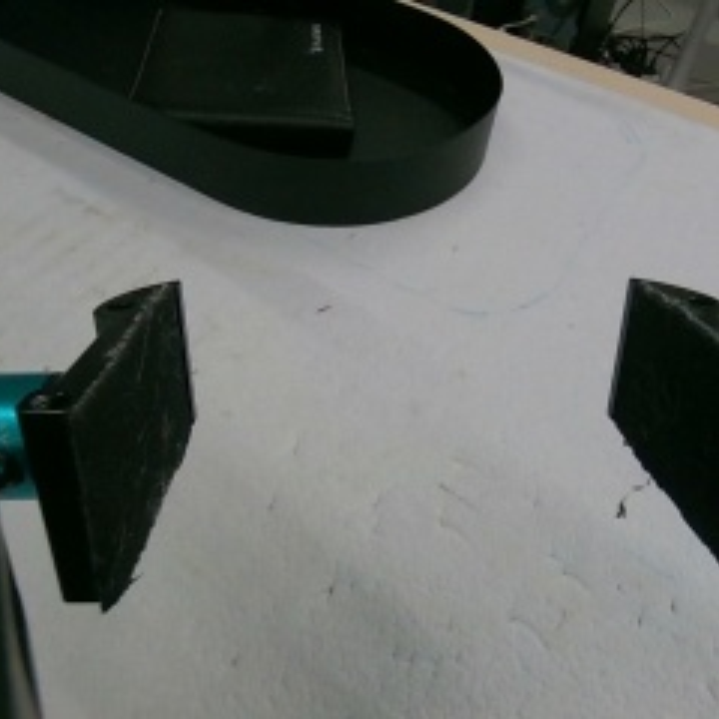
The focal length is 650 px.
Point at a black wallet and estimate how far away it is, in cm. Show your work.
Pixel: (241, 70)
Edge pixels: (139, 68), (347, 91)
Span in pixels = sqrt((347 - 139)^2 + (91 - 68)^2) = 209 px
Physical span ≈ 9.5 cm
Distance from the camera = focal length * physical span / span in pixels = 650 * 9.5 / 209 = 29.5 cm
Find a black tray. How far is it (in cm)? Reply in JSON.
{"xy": [435, 67], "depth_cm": 33.1}
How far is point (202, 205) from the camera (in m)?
0.259
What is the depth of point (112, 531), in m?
0.082
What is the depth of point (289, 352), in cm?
21.0
